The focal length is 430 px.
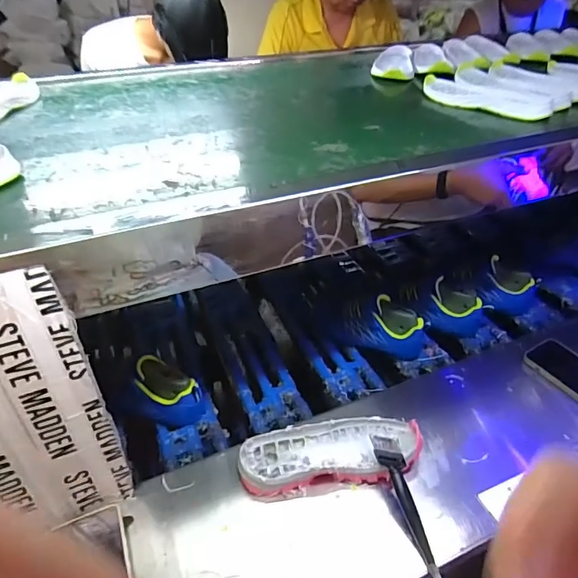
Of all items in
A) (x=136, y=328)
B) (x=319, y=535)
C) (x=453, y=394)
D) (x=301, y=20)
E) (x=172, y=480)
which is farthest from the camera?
(x=301, y=20)

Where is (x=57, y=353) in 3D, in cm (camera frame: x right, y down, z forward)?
(-22.8, 6.4, 43.3)

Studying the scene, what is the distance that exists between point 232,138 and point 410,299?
447mm

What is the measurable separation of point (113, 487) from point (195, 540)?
120 millimetres

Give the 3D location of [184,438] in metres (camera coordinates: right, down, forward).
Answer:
(-0.159, 0.229, 0.664)

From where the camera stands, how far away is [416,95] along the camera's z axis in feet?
2.725

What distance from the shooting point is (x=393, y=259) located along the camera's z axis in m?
1.038

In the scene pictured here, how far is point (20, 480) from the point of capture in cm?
48.2

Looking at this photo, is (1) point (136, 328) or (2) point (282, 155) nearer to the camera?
(2) point (282, 155)

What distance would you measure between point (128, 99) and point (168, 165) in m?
0.335

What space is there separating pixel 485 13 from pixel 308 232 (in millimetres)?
1598

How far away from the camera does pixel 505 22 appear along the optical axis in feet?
5.717

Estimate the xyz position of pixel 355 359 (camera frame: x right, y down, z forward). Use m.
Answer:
(0.123, 0.131, 0.801)

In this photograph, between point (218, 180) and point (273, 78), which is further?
point (273, 78)

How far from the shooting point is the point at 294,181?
516 mm

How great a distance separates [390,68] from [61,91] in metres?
0.660

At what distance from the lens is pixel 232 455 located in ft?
1.976

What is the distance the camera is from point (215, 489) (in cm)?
56.8

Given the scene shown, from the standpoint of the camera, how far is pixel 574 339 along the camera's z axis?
0.813 metres

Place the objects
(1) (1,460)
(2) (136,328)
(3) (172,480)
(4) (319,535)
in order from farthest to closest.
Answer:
(2) (136,328)
(3) (172,480)
(4) (319,535)
(1) (1,460)

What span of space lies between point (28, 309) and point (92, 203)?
0.140 m

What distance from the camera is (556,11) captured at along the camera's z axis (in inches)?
70.04

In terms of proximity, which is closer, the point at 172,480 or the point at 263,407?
the point at 172,480
